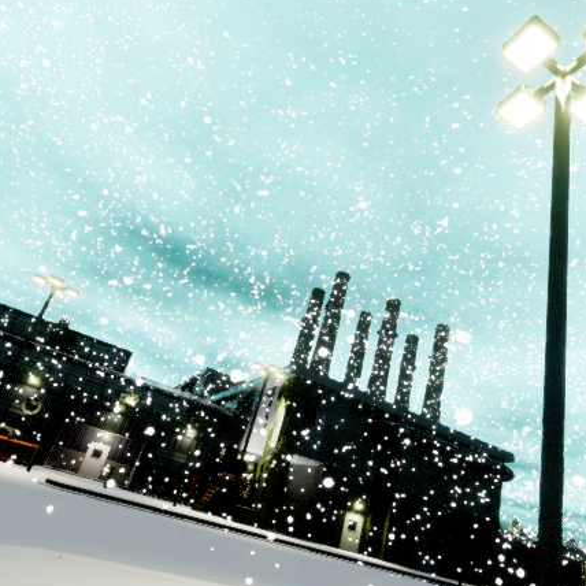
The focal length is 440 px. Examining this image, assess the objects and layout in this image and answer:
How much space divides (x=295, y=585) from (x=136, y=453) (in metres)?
27.8

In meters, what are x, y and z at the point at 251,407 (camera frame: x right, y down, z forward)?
(-3.59, 10.23, 37.82)

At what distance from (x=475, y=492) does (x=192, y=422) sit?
2419 cm

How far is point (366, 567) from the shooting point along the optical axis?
2332cm

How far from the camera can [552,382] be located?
17.9ft

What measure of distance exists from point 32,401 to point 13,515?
826 inches

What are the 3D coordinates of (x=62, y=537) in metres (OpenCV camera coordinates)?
(-4.90, 5.26, 9.15)

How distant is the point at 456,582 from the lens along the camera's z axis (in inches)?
1102

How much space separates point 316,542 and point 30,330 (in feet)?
71.4

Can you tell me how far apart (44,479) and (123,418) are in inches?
508

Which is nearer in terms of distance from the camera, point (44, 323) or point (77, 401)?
point (77, 401)

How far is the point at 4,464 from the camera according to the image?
22916 millimetres

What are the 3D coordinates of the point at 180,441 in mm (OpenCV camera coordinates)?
(-9088, 12239, 34996)

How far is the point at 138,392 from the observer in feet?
115

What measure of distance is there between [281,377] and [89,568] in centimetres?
2482

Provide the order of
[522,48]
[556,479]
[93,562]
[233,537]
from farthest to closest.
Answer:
[233,537] → [522,48] → [93,562] → [556,479]

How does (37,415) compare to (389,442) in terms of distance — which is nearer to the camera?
(37,415)

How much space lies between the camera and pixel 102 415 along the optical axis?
3331 cm

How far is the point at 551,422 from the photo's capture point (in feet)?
17.1

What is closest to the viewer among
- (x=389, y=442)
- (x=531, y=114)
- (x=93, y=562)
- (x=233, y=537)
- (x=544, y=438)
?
(x=544, y=438)

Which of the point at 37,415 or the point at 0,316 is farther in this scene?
the point at 0,316

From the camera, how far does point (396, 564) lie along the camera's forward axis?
29083mm

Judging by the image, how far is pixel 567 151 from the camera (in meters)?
7.25
